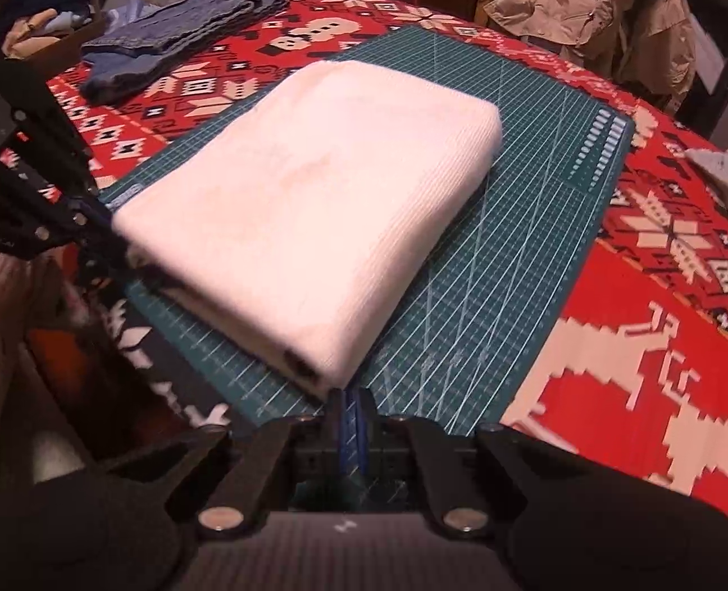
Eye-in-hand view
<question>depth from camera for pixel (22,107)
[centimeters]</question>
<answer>15.0 cm</answer>
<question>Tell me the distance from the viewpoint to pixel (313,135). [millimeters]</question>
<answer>219 mm</answer>
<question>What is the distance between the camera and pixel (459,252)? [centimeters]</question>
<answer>24.0 cm</answer>
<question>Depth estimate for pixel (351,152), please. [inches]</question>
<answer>8.4 in</answer>
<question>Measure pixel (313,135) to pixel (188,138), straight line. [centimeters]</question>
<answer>14.6 cm</answer>
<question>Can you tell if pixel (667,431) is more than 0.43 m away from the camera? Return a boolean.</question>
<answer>False</answer>
